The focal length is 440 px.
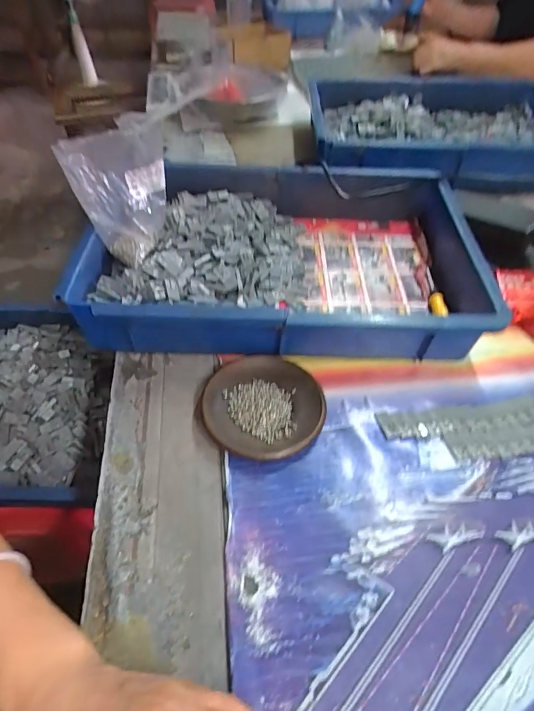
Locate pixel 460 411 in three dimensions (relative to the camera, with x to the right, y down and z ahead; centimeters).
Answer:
(18.9, 5.5, 42.8)

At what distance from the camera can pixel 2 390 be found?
0.57 meters

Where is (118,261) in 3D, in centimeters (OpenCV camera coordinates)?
(-16.8, -10.7, 49.8)

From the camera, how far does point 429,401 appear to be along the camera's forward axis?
0.43 meters

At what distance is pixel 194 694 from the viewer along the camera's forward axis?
0.25 m

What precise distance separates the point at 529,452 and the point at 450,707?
22.1 cm

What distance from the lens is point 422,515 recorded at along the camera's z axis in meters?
0.36

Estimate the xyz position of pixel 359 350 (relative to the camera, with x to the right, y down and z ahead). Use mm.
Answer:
(98, -5, 461)

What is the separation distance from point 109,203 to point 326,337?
0.28 m

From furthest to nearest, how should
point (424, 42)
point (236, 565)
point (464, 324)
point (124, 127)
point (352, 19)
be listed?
1. point (352, 19)
2. point (424, 42)
3. point (124, 127)
4. point (464, 324)
5. point (236, 565)

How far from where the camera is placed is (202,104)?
826 millimetres

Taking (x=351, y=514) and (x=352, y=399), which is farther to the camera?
(x=352, y=399)

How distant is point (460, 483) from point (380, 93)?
0.75 metres

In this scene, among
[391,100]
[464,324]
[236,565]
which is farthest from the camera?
[391,100]

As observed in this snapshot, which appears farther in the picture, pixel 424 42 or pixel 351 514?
pixel 424 42

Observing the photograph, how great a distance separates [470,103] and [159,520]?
916 mm

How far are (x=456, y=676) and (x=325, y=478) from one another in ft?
0.52

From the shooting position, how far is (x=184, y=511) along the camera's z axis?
35.9 centimetres

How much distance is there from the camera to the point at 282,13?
123.6 cm

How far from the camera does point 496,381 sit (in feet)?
1.49

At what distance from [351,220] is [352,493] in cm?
40.9

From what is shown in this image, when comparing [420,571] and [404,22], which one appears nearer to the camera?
[420,571]

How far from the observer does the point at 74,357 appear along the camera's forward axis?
2.044 ft
